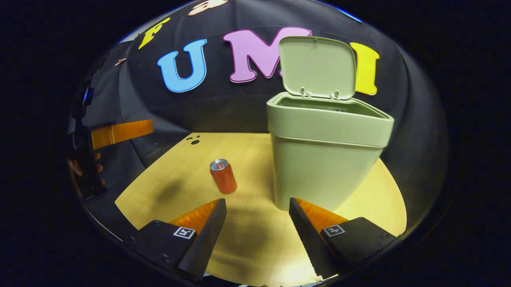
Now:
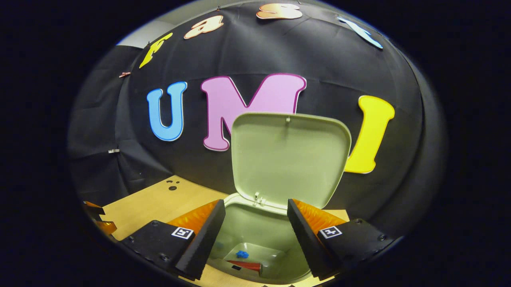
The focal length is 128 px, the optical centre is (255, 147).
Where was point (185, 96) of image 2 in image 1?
[205, 49]
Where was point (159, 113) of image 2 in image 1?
[175, 70]
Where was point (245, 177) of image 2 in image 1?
[291, 78]
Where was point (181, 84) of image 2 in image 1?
[199, 41]
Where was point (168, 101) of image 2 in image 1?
[186, 57]
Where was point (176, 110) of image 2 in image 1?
[196, 61]
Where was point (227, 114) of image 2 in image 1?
[252, 52]
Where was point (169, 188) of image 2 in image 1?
[191, 143]
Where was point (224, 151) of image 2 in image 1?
[251, 81]
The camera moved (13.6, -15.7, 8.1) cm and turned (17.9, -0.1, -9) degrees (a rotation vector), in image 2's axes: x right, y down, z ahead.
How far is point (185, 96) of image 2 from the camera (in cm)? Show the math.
In image 1: (205, 49)
Lens distortion: too large to triangulate
Estimated depth ≈ 42.7 cm
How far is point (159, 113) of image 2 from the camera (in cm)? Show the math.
In image 1: (175, 70)
Lens distortion: too large to triangulate
Estimated depth ≈ 47.9 cm
